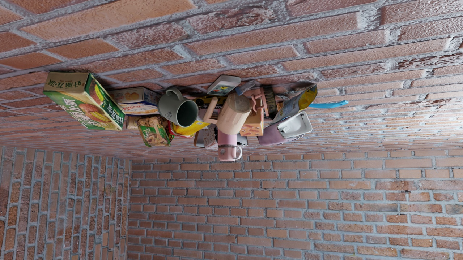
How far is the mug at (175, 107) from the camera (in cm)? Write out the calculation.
Opposite edges: (161, 96), (194, 121)
Actual span across the view ≈ 12.3 cm
Span in the image = √((194 - 161)² + (121 - 96)²) = 41 px
Focal length ≈ 330 px
Distance from the camera = focal length · actual span / span in the image = 330 · 12.3 / 41 = 99.0 cm
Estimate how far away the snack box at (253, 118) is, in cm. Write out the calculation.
Opposite edges: (257, 99), (256, 136)
Actual span across the view ≈ 12.3 cm
Span in the image = √((257 - 256)² + (136 - 99)²) = 37 px
Distance from the camera = focal length · actual span / span in the image = 330 · 12.3 / 37 = 109.7 cm
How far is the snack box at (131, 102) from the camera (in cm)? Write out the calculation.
Opposite edges: (109, 94), (160, 95)
Actual span across the view ≈ 16.3 cm
Span in the image = √((160 - 109)² + (95 - 94)²) = 51 px
Distance from the camera = focal length · actual span / span in the image = 330 · 16.3 / 51 = 105.5 cm
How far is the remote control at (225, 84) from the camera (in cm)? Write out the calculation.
Opposite edges: (207, 93), (240, 78)
Actual span across the view ≈ 10.1 cm
Span in the image = √((240 - 207)² + (93 - 78)²) = 36 px
Distance from the camera = focal length · actual span / span in the image = 330 · 10.1 / 36 = 92.6 cm
